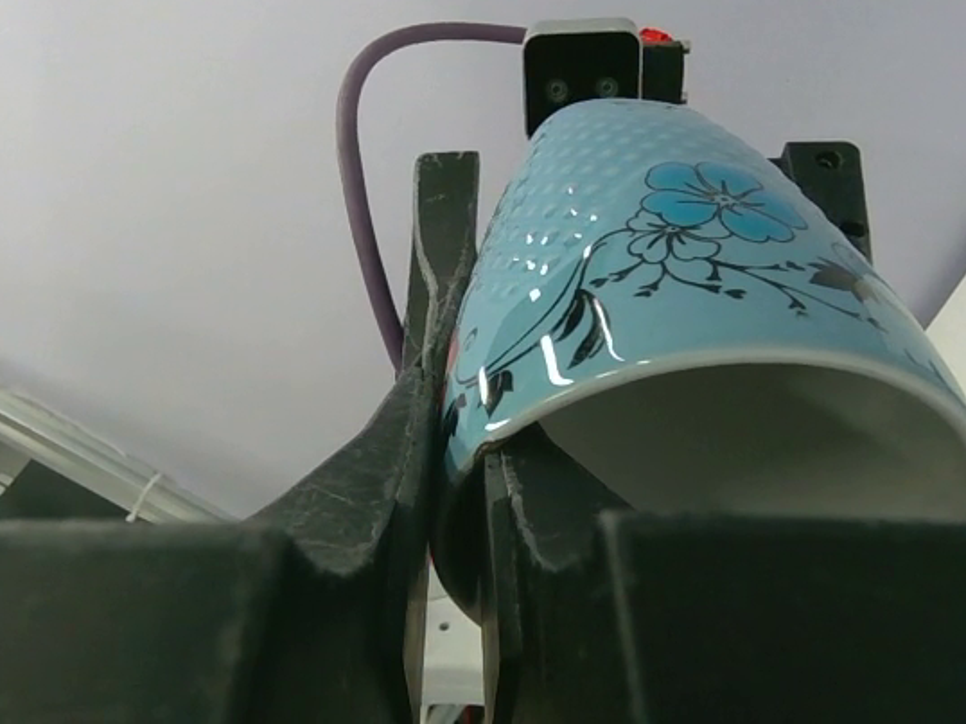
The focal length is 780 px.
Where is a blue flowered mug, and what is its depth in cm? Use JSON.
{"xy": [686, 329], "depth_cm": 9.9}
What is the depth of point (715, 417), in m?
0.152
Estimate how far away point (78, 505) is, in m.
0.898
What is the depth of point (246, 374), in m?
0.746
